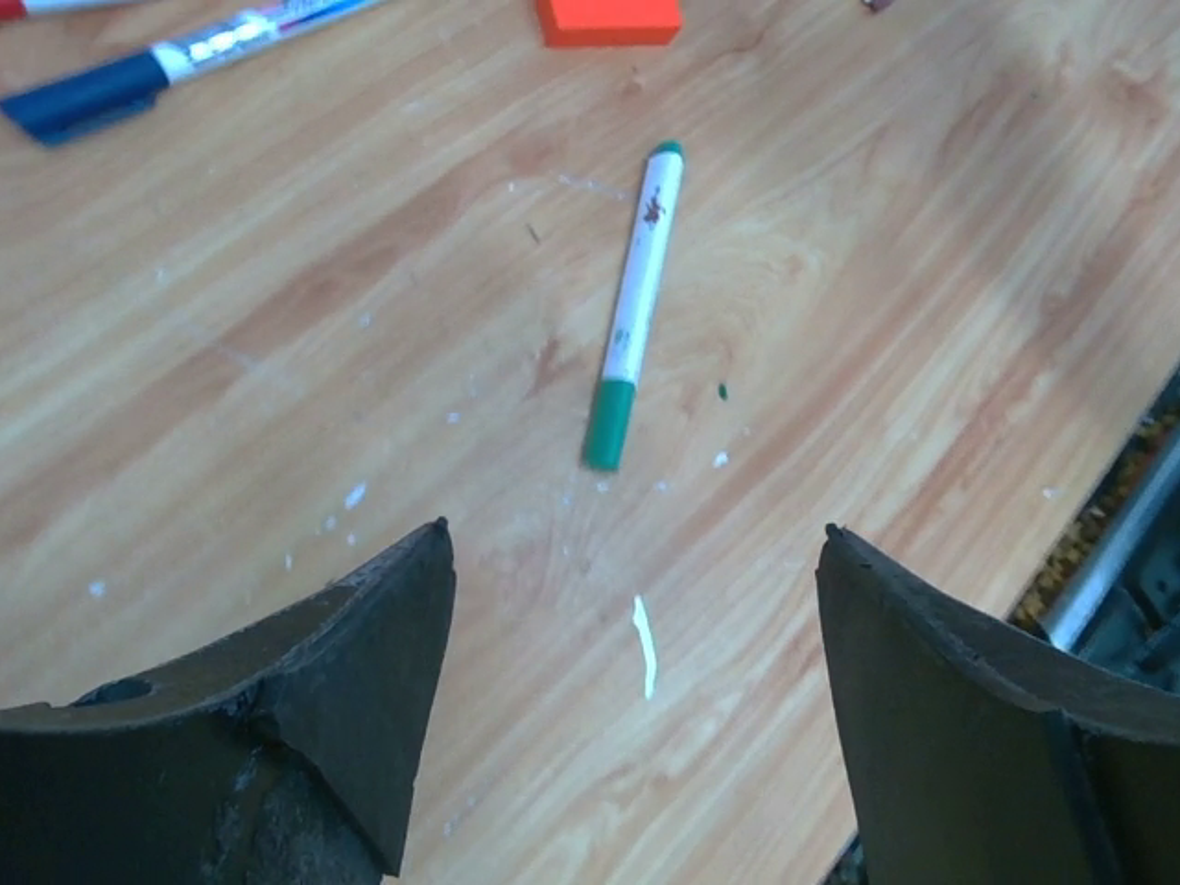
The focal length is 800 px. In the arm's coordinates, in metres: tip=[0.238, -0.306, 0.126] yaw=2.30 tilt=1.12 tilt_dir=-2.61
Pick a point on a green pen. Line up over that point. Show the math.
Green pen: at (666, 165)
Going straight down, the gripper lands at: (502, 565)
Gap right in the picture ≈ 0.049 m
Gap up in the picture ≈ 0.142 m
Picture right, in the arm's axes = (cos(yaw), sin(yaw)) = (cos(2.30), sin(2.30)) = (-0.666, 0.746)
Picture up, in the arm's axes = (-sin(yaw), cos(yaw)) = (-0.746, -0.666)
Move = gap right × picture right + gap up × picture up = 0.049 × (-0.666, 0.746) + 0.142 × (-0.746, -0.666) = (-0.139, -0.058) m
Target = tip + move = (0.238, -0.306) + (-0.139, -0.058) = (0.099, -0.364) m
Length of the move = √((-0.139)² + (-0.058)²) = 0.151 m
Lined up before moving (within 0.02 m)? 0.151 ≥ 0.02, so no
